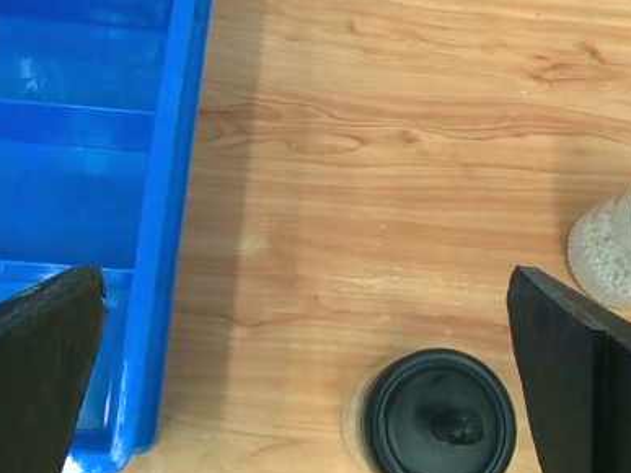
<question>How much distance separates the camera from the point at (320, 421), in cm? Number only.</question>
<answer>38.9</answer>
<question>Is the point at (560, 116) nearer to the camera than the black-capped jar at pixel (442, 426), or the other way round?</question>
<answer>black-capped jar at pixel (442, 426)</answer>
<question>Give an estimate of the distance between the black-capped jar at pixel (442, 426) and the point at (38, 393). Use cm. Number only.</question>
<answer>19.4</answer>
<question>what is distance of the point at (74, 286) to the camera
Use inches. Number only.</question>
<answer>5.3</answer>
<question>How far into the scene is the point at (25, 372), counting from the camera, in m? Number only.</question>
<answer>0.114</answer>
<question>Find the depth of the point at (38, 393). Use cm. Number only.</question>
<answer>11.9</answer>
